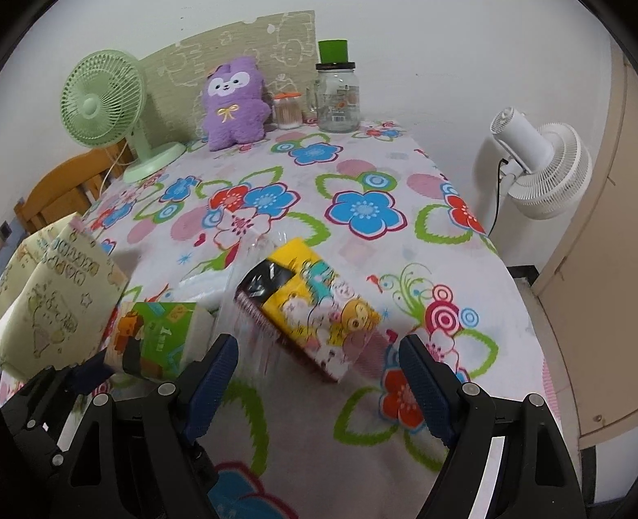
measured depth of the point at (324,162) (mm): 337
sensor-to-point at (464,86) distance (mm): 438
farther of the point at (150,274) and the point at (228,167): point at (228,167)
distance to the point at (216,142) minus distance to the point at (493,336) (mm): 285
depth at the point at (326,348) (mm): 124
distance between the point at (326,348) and the point at (493,336) (mm): 122
